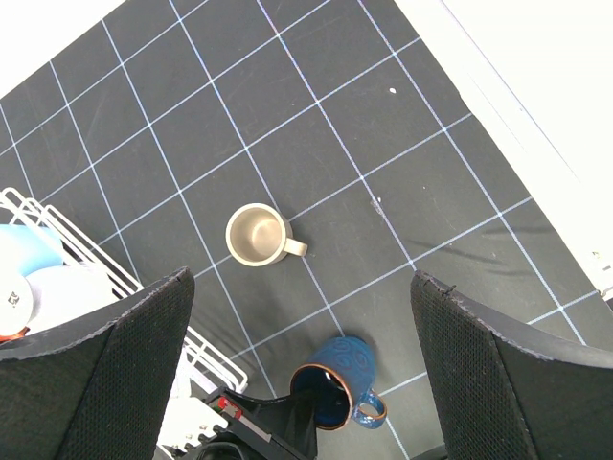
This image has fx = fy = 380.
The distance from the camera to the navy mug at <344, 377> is 330 mm.
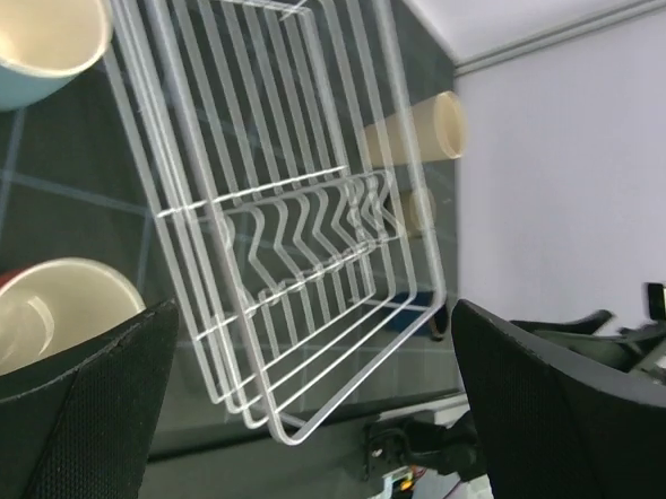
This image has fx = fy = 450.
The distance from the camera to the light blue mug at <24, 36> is 281 mm.
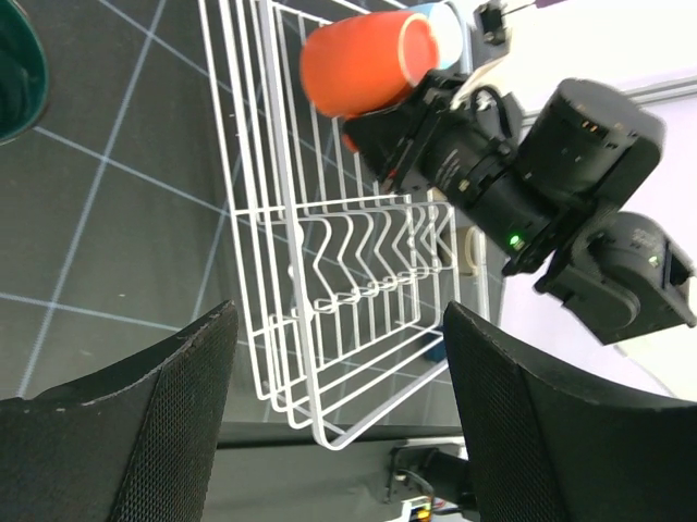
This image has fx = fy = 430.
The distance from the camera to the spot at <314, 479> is 463 mm.
